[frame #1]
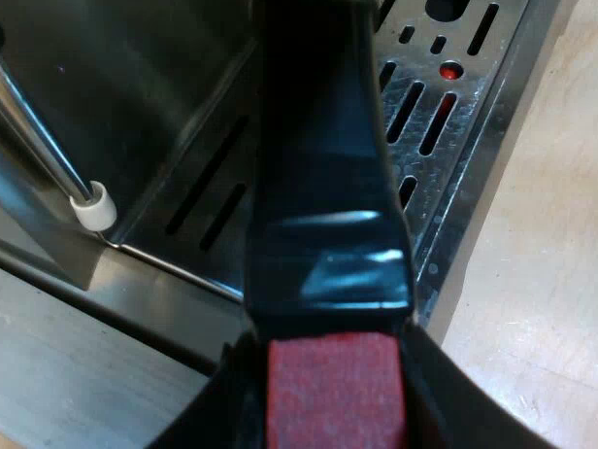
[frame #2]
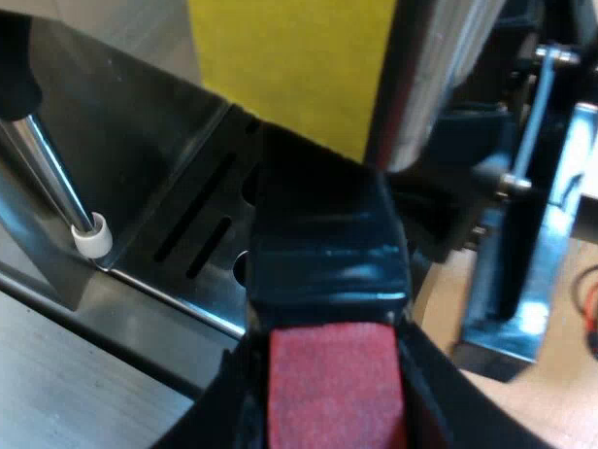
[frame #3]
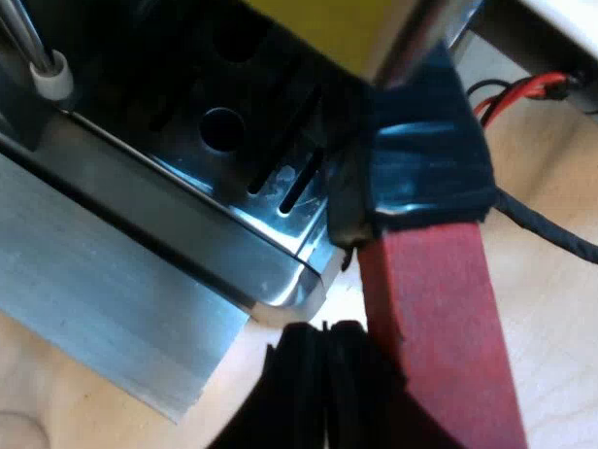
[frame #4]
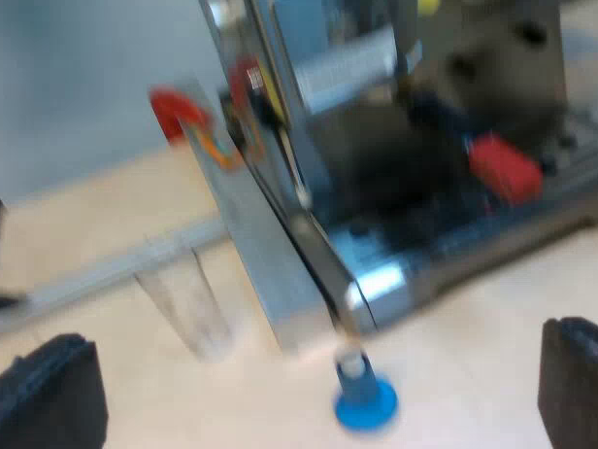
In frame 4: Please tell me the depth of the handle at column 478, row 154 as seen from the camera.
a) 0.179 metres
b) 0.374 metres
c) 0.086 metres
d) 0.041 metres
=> b
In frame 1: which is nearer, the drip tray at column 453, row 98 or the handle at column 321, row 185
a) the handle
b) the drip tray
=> a
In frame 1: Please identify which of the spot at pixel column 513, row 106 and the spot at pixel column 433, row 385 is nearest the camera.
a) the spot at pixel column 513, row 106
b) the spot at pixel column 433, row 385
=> b
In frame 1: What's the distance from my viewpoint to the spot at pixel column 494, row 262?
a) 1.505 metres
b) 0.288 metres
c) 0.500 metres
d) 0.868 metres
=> b
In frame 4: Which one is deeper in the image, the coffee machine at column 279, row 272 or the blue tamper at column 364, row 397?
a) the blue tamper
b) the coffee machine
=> b
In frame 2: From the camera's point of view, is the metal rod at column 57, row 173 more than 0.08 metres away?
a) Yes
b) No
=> a
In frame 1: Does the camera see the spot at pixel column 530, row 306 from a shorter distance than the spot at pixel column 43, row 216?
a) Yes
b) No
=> b
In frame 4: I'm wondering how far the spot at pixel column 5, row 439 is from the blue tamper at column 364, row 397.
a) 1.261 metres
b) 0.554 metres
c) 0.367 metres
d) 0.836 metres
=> c
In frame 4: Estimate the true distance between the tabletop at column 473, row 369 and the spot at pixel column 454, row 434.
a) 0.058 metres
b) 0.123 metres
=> a
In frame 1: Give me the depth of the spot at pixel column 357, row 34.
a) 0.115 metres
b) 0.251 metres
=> a
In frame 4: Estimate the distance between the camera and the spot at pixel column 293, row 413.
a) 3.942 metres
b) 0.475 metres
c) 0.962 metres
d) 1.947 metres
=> b
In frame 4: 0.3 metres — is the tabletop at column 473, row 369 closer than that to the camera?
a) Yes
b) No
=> b
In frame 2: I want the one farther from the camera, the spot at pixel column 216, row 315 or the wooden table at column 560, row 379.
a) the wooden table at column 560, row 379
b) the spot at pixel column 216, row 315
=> a
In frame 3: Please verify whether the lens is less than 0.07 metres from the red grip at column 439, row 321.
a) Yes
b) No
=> b
